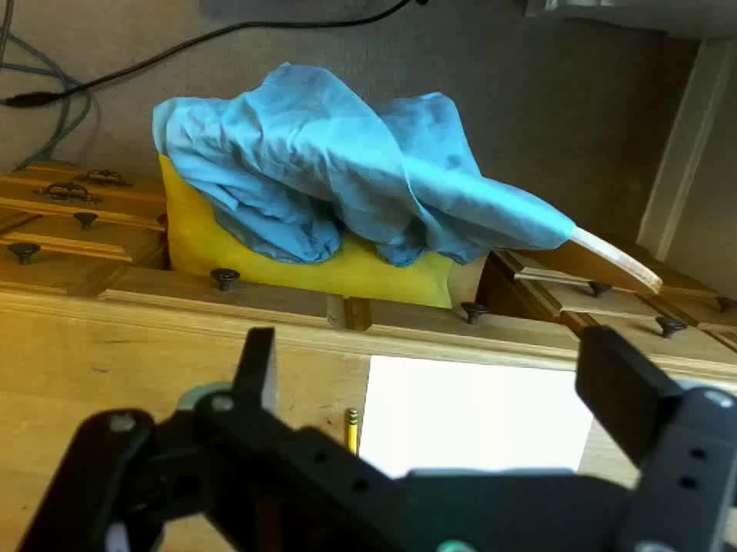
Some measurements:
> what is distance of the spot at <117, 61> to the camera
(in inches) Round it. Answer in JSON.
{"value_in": 43}
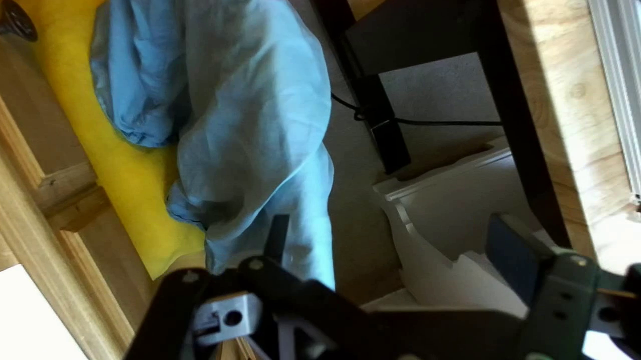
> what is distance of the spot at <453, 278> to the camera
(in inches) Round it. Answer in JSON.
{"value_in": 28}
